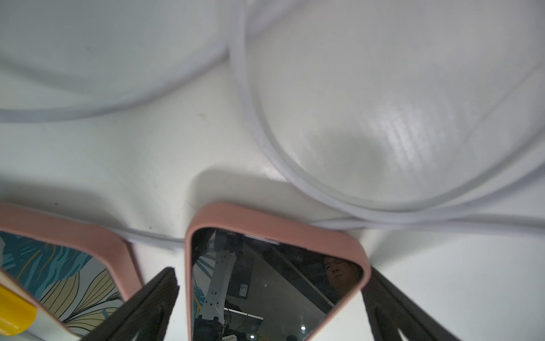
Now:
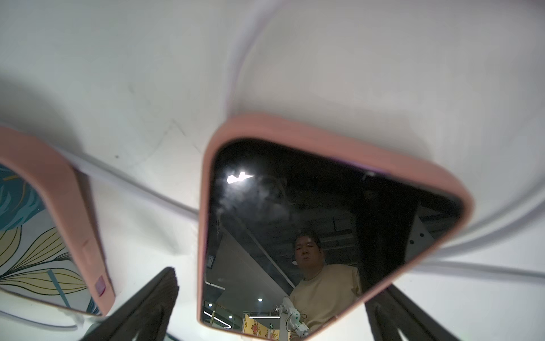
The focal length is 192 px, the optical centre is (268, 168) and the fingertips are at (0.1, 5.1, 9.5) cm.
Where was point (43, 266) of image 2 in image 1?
[98, 307]
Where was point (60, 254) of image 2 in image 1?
[111, 294]
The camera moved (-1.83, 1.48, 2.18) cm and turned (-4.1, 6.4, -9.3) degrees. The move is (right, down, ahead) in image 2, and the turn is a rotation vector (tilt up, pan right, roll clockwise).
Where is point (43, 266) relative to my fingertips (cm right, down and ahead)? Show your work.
Same point in image 1: (98, 307)
Lens distortion: small, but non-square pixels can throw off triangulation
Depth ≈ 9.8 cm
Right of the camera ≈ -11.6 cm
Down from the camera ≈ 4.7 cm
Offset = (right, down, depth) - fingertips = (-11.6, 4.7, 9.8) - (0.1, 5.1, 9.5) = (-11.7, -0.4, 0.3) cm
If I closed now, would that point be between the fingertips? no
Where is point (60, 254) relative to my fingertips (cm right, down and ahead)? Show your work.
Same point in image 1: (111, 294)
Lens distortion: small, but non-square pixels can throw off triangulation
Depth ≈ 9.0 cm
Right of the camera ≈ -9.9 cm
Down from the camera ≈ 3.8 cm
Offset = (right, down, depth) - fingertips = (-9.9, 3.8, 9.0) - (0.1, 5.1, 9.5) = (-10.0, -1.3, -0.5) cm
If I closed now, would that point be between the fingertips? no
